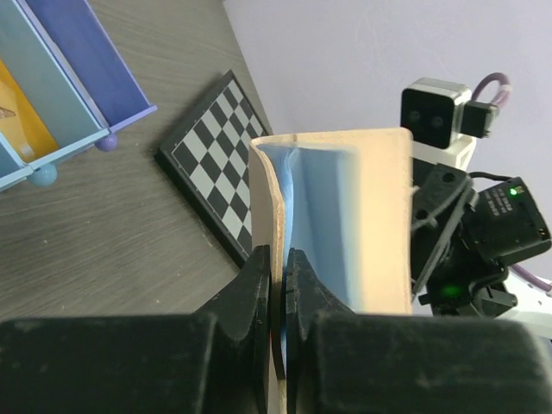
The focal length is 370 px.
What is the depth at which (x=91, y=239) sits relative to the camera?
0.329 meters

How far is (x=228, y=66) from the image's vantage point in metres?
0.722

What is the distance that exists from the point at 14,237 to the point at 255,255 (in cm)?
23.3

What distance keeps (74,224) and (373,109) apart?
0.621 meters

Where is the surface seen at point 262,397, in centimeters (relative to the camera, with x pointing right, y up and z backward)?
(-0.2, -3.4, -6.7)

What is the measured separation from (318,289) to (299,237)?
0.056 metres

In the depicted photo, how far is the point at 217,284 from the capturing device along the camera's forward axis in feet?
1.529

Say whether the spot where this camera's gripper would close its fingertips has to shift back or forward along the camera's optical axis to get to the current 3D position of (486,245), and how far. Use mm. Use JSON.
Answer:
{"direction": "forward", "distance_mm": 146}

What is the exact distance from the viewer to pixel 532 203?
0.280 meters

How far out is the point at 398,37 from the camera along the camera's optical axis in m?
0.724

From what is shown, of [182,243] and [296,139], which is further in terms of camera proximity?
[182,243]

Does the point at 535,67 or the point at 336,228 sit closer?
the point at 336,228

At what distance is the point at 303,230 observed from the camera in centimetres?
15.3

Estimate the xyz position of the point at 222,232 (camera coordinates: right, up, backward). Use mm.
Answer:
(-68, -33, -480)

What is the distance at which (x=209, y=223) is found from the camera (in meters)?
0.480

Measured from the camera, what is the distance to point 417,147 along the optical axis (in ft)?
0.909

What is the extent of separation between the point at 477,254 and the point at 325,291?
0.881 ft

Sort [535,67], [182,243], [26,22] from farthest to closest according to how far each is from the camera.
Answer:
[535,67] → [182,243] → [26,22]

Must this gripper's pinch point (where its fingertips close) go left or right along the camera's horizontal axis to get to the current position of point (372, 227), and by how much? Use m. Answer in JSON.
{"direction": "right", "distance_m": 0.043}

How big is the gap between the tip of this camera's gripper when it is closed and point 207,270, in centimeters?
32.4

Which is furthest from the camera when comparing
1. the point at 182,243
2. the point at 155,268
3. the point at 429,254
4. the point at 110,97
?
the point at 182,243

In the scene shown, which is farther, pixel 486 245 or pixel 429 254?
pixel 486 245

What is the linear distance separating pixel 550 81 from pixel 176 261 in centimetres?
71.3

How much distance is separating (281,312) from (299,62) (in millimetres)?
790

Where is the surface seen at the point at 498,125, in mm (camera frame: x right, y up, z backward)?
(423, 155, -697)

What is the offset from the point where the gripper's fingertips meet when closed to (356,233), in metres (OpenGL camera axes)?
(0.035, 0.007, -0.011)

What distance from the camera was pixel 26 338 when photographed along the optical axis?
0.033 meters
